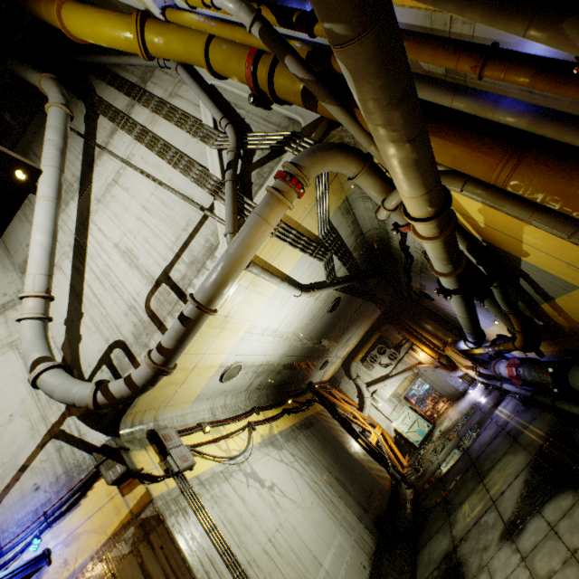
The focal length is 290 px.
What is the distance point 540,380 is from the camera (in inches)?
315

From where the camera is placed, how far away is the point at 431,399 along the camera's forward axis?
26922 mm

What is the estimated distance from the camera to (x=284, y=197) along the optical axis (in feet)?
17.1

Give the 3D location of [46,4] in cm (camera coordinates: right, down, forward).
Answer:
(-645, -758, 769)

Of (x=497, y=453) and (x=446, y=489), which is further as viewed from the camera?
(x=446, y=489)

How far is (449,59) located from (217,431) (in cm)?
958

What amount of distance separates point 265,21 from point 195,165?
346 cm

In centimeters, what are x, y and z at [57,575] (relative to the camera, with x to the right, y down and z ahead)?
(-403, 497, 503)

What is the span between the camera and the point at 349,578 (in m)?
7.17

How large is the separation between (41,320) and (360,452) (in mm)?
13885

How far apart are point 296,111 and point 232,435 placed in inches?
354

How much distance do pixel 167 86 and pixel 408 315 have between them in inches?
733

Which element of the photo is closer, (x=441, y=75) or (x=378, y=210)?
(x=441, y=75)

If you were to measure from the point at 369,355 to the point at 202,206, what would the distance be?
700 inches

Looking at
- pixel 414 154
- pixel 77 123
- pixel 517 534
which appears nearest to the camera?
pixel 414 154

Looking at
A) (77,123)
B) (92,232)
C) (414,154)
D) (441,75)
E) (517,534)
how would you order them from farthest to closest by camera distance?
(77,123)
(92,232)
(517,534)
(441,75)
(414,154)

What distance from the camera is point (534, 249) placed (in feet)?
16.9

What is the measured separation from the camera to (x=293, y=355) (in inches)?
499

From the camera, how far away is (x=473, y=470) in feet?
30.5

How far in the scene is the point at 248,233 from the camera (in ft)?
17.5

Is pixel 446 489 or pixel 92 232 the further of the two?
pixel 446 489

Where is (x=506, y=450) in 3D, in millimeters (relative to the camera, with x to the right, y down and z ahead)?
(6292, 4663, 8406)

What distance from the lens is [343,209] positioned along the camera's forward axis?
8227 mm
